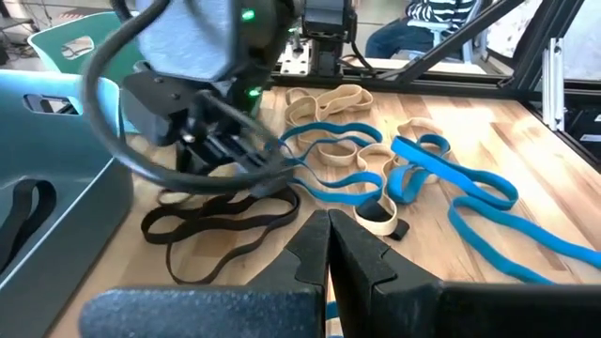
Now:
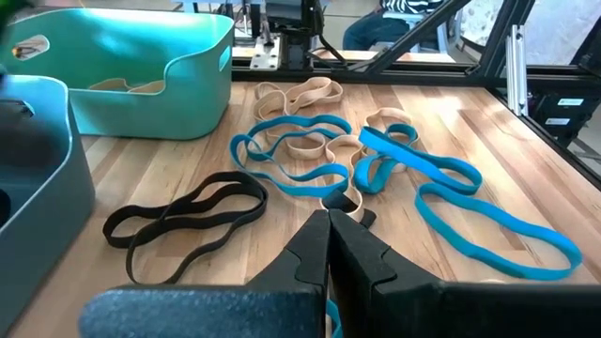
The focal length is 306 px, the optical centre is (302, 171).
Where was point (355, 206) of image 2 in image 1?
[389, 215]
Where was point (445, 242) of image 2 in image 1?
[480, 257]
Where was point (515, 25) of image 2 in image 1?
[553, 38]
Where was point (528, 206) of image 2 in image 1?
[567, 224]
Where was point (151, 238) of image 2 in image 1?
[186, 236]
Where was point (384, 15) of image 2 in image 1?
[409, 23]
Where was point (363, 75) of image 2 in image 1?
[394, 84]
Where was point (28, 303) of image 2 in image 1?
[74, 293]
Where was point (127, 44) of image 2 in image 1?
hidden
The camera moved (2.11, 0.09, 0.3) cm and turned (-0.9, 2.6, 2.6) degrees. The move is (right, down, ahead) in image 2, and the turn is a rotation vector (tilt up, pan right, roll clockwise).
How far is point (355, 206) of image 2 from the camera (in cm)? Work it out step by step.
In image 1: (389, 215)
Lens distortion: small
With the camera's turn undone = (389, 215) rotated by (0.9, -2.6, -2.6) degrees = (376, 206)
Shift in x = 376 − 355 = 21 px
Pixels from centre = 376 − 302 = 74 px
Depth = (focal length × move right − pixels from centre × move ahead) / shift = (306 × 2.11 − 74 × 0.3) / 21 = (645.66 − 22.2) / 21 = 623.46 / 21 = 29.7 cm
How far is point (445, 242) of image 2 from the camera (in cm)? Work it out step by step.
In image 1: (480, 257)
Lens distortion: small
With the camera's turn undone = (480, 257) rotated by (0.9, -2.6, -2.6) degrees = (465, 242)
Shift in x = 465 − 445 = 20 px
Pixels from centre = 465 − 302 = 163 px
Depth = (focal length × move right − pixels from centre × move ahead) / shift = (306 × 2.11 − 163 × 0.3) / 20 = (645.66 − 48.9) / 20 = 596.76 / 20 = 29.8 cm
